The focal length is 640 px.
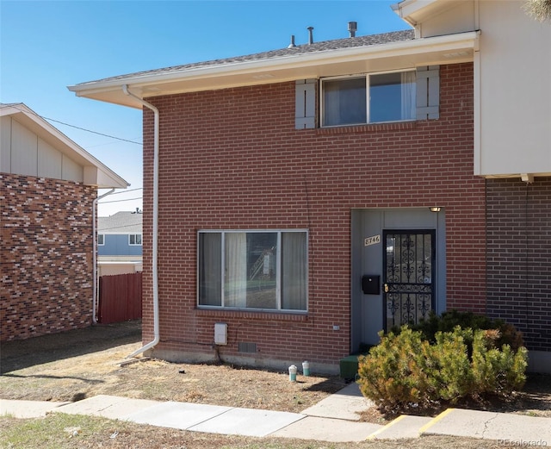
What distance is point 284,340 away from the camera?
11.4 m

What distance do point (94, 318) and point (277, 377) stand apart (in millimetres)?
10075

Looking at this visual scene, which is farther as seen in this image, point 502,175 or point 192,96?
point 192,96

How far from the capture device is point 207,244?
40.5 feet

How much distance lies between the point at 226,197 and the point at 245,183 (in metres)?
0.48

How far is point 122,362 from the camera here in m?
12.3

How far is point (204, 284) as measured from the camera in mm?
12375

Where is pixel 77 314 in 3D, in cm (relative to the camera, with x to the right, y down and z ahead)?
(-573, 261, 1856)

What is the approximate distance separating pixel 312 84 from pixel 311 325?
421 centimetres

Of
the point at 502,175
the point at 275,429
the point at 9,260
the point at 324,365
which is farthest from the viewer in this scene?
the point at 9,260

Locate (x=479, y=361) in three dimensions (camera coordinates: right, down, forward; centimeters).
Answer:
(245, 165, 773)

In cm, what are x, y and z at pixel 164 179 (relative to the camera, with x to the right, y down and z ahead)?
(-216, -88, 1257)

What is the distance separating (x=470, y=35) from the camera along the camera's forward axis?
30.5 feet

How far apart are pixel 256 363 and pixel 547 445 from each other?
251 inches

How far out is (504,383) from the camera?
7.91 meters

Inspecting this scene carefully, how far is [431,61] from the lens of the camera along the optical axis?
1026 cm

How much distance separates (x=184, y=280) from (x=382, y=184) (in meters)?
4.27

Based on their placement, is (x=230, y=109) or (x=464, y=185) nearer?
(x=464, y=185)

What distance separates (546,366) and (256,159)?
5.89m

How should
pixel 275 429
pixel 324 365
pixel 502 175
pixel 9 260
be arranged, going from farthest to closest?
pixel 9 260 > pixel 324 365 > pixel 502 175 > pixel 275 429

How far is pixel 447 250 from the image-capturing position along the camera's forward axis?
10.2 metres

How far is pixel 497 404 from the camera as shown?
794 cm

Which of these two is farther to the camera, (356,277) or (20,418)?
(356,277)
